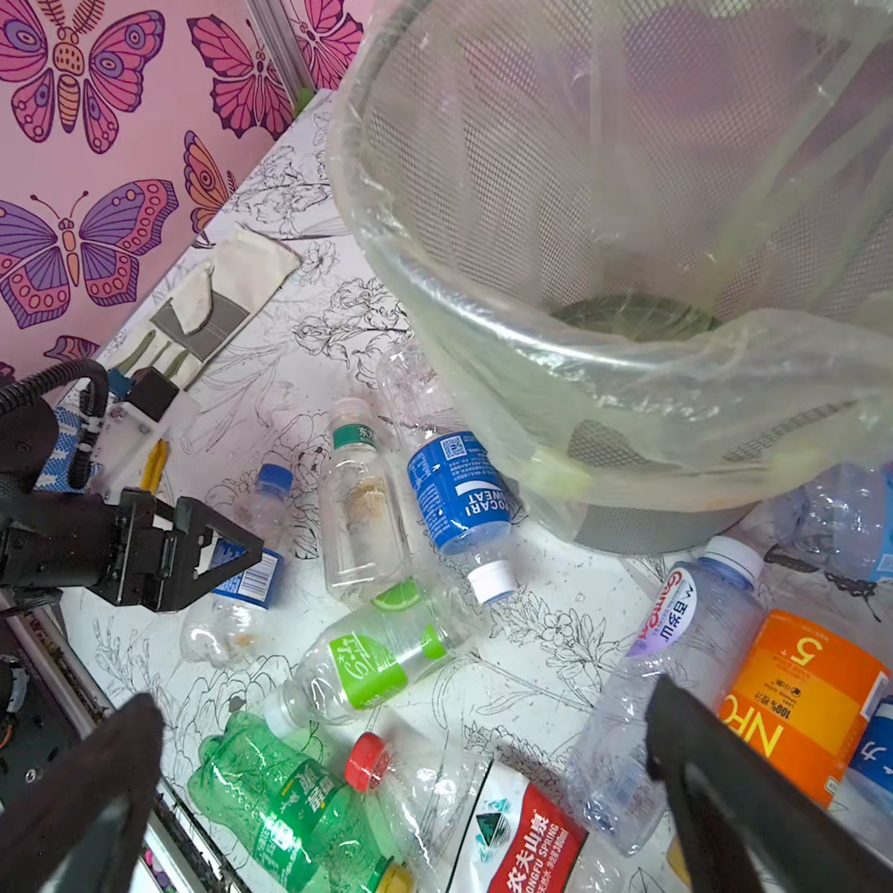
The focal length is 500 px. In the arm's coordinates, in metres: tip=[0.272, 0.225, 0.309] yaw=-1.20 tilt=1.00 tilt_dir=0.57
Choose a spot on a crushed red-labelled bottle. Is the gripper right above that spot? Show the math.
Crushed red-labelled bottle: at (484, 835)
Spot straight below the gripper: (532, 737)
Offset right in the image ≈ -0.032 m
Offset up in the image ≈ -0.049 m
Image right, in the arm's axes = (cos(yaw), sin(yaw)) = (cos(-1.20), sin(-1.20)) = (0.362, -0.932)
Image up, in the arm's axes = (-sin(yaw), cos(yaw)) = (0.932, 0.362)
Move = offset right × image right + offset up × image up = -0.032 × (0.362, -0.932) + (-0.049) × (0.932, 0.362) = (-0.057, 0.012) m
New position = tip + move = (0.272, 0.225) + (-0.057, 0.012) = (0.215, 0.237) m
Distance to move = √((-0.057)² + 0.012²) = 0.058 m
Lined up (within 0.02 m)? 0.058 ≥ 0.02, so no
